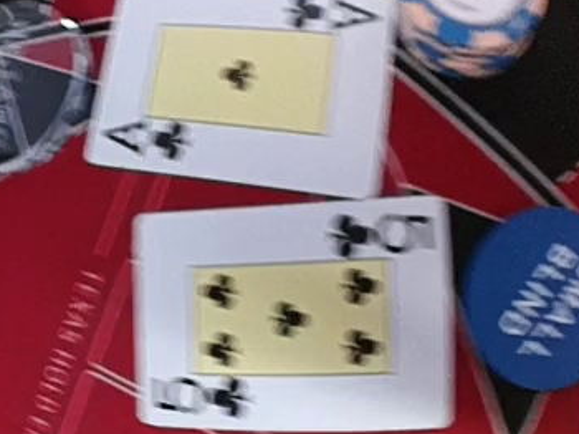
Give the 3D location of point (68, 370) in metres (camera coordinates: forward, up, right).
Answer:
(0.164, -0.048, -0.068)

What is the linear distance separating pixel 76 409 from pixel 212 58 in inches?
4.59

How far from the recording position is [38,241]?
0.170 meters

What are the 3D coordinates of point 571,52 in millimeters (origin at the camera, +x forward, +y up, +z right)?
(153, 47, 86)

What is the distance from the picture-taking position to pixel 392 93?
15.9cm

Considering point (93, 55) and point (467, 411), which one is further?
point (93, 55)

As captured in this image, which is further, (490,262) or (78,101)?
(78,101)

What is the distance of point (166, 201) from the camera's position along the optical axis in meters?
0.165

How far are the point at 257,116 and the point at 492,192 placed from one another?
70 millimetres

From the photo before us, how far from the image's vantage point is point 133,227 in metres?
0.166

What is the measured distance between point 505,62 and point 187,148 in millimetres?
95

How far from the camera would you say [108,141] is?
16.9 centimetres

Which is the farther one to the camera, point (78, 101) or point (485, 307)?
point (78, 101)

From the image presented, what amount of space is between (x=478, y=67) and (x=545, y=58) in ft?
0.083

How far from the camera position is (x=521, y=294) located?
0.476ft

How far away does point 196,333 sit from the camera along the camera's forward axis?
16.0 centimetres

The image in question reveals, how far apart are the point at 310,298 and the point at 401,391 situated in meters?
0.036

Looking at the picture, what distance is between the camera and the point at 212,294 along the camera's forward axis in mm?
160

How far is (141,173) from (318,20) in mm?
71

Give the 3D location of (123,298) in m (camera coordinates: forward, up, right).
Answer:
(0.164, -0.025, -0.049)

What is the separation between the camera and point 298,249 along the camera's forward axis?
158mm
